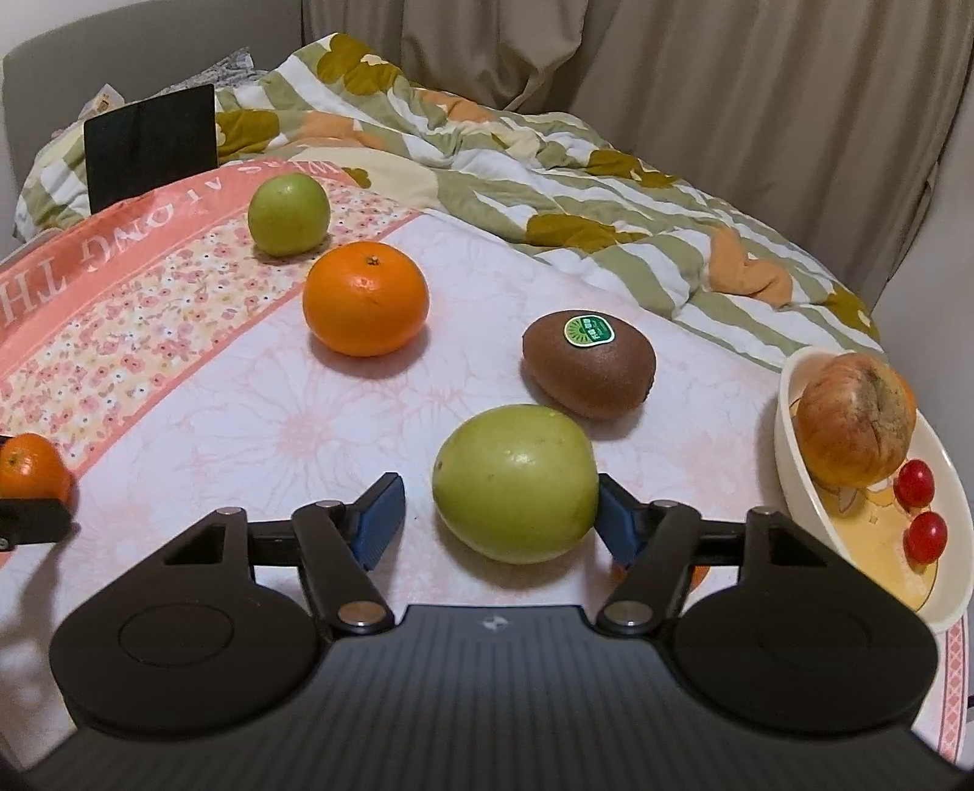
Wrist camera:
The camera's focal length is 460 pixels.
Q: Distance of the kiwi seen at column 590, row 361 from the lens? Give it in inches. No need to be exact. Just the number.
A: 7
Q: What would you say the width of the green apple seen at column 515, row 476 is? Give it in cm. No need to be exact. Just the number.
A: 5
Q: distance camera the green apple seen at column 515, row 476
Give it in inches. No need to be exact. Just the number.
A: 5
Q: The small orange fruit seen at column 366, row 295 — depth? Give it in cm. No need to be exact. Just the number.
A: 18
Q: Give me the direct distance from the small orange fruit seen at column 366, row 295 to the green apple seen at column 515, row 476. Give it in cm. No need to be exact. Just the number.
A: 11
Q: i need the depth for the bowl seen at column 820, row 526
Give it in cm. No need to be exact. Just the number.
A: 15
